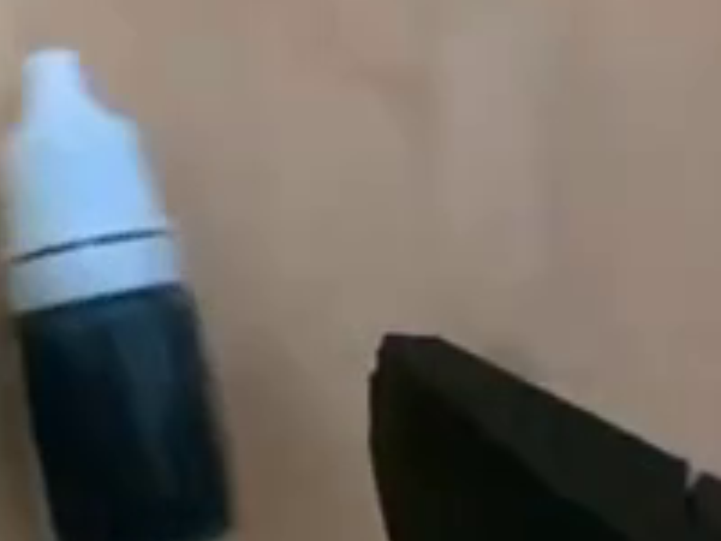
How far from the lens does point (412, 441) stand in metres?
0.101

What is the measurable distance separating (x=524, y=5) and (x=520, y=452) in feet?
0.238

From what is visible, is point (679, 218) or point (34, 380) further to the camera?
point (679, 218)

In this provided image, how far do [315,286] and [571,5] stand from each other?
46mm

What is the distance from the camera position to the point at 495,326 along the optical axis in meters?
0.138

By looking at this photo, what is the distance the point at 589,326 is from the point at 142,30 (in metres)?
0.060

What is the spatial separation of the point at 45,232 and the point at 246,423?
0.112 ft

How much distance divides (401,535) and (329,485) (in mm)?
26

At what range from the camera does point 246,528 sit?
0.126 metres

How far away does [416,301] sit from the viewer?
0.135m

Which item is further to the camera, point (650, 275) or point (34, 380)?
point (650, 275)

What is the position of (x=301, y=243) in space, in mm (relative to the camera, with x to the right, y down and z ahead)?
(-7, -3, 131)

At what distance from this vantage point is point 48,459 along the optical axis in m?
0.106

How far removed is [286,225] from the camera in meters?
0.130

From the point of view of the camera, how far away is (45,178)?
10.5 centimetres

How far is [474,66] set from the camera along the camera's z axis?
0.140 m

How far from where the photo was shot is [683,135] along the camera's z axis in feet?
0.489

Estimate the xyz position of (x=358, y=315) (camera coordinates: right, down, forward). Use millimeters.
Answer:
(-1, 5, 132)

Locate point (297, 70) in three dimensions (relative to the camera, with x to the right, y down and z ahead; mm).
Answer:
(-7, -22, 132)
